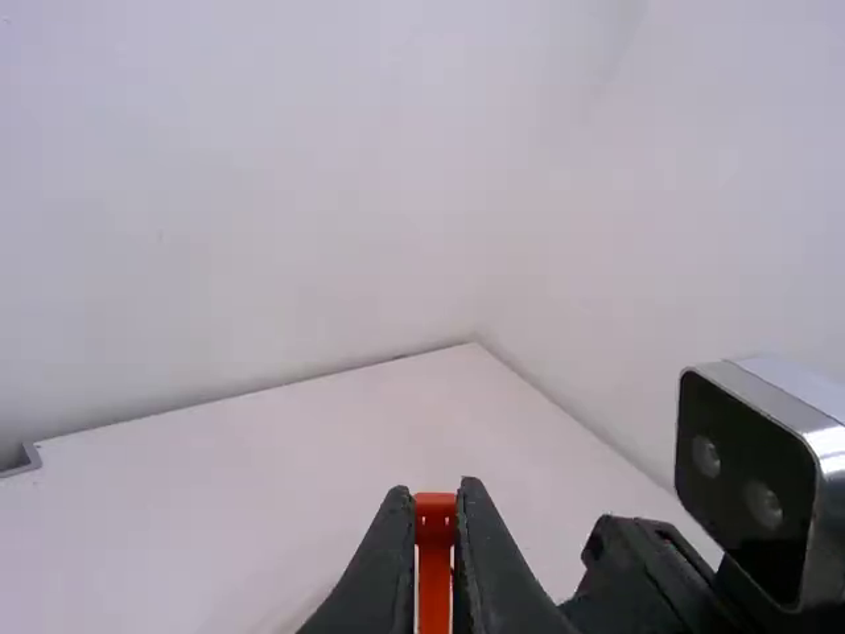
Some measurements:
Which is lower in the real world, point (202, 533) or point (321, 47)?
point (202, 533)
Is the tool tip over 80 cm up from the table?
no
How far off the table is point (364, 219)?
about 24.0 cm
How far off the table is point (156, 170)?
about 26.2 cm
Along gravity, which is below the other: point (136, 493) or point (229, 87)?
point (136, 493)
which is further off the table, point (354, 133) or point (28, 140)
point (354, 133)
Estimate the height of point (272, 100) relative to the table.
about 34.4 cm
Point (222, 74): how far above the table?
about 35.2 cm
